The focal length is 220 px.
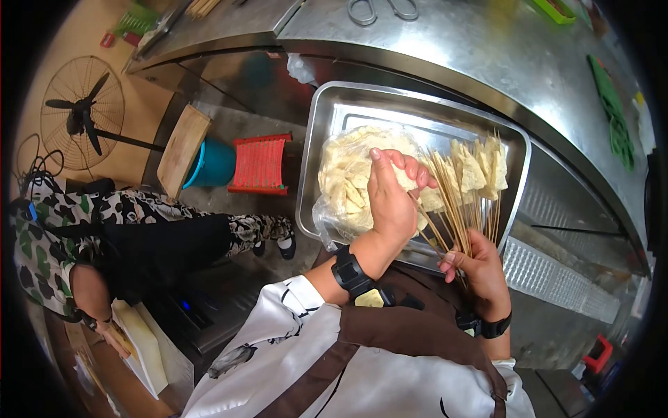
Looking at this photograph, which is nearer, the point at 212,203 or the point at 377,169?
the point at 377,169

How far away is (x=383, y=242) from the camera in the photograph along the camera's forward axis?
0.810 feet

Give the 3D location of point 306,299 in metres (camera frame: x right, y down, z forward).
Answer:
(-0.038, 0.128, 0.259)

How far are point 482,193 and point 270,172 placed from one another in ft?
2.439

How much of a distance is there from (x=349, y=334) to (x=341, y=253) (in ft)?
0.377

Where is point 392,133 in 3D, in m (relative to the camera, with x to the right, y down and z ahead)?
(0.097, -0.119, 0.348)

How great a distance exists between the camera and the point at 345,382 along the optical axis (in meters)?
0.129

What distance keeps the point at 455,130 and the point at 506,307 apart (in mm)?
304

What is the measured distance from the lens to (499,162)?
248 millimetres

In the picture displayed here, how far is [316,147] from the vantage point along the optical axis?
1.254 ft

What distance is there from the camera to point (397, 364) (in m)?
0.156

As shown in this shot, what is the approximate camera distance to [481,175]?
0.867 feet

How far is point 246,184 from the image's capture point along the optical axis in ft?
2.811

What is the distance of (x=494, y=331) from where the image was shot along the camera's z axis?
223 millimetres

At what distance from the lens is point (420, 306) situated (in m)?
0.241

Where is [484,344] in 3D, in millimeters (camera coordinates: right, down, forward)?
(251, 240, 235)

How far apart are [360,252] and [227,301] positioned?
67.6cm

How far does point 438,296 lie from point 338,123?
1.149 ft

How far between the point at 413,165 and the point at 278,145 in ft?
2.241
